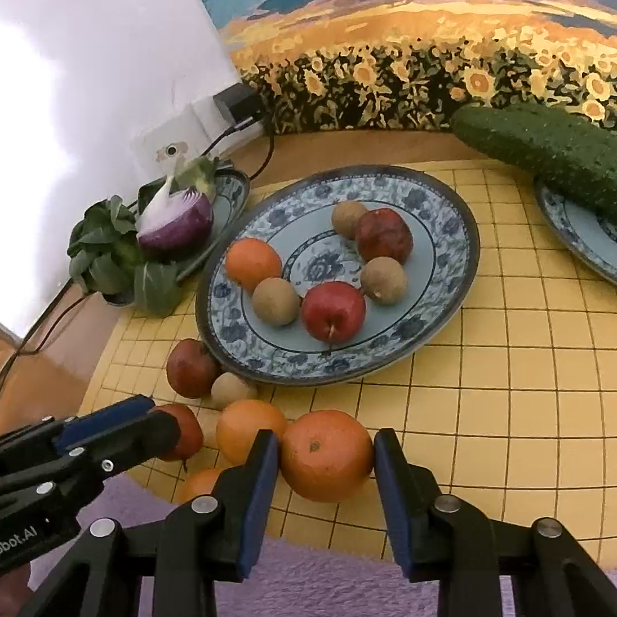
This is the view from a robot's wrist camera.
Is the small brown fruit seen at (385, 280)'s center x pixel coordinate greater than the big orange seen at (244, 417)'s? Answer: Yes.
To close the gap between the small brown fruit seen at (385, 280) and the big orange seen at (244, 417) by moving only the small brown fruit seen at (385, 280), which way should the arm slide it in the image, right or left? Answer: Left.
